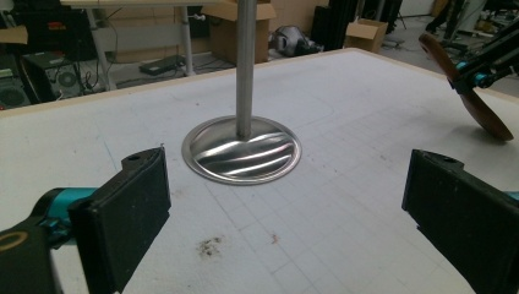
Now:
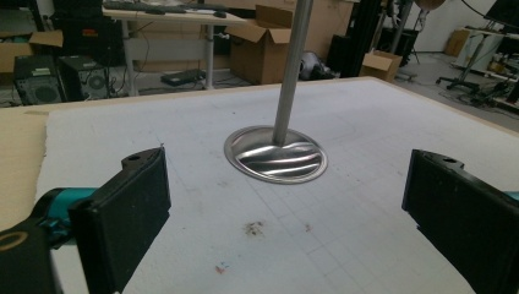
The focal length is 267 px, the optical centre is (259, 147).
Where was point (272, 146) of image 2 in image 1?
[235, 141]
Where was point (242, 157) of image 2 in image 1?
[201, 157]
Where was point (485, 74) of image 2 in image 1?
[473, 33]
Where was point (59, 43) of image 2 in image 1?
[23, 40]
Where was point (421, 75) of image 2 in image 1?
[409, 40]
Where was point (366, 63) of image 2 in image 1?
[350, 33]
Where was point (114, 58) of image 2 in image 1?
[85, 51]
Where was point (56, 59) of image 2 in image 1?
[20, 58]
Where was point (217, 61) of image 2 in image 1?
[196, 45]
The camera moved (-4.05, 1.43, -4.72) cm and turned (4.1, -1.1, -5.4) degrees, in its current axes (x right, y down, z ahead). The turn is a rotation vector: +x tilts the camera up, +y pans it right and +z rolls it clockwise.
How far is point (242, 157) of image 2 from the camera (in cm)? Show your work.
Same point in image 1: (201, 157)
Lens distortion: small
With the camera's turn undone = (201, 157) rotated by (-4.1, 1.1, 5.4) degrees = (205, 171)
Shift in x = 205 - 242 = -37 px
Pixels from centre = 205 - 259 = -54 px
Depth = (focal length * move right - pixels from centre * move ahead) / shift = (267 * (-4.05) - (-54) * (-4.72)) / (-37) = (-1081.35 - 254.88) / (-37) = -1336.23 / (-37) = 36.1 cm
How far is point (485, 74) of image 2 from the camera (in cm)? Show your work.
Same point in image 1: (473, 33)
Lens distortion: small
With the camera's turn undone = (473, 33) rotated by (-4.1, 1.1, 5.4) degrees = (485, 74)
Shift in x = 485 - 485 = 0 px, too small to triangulate
Depth ~ 360.9 cm
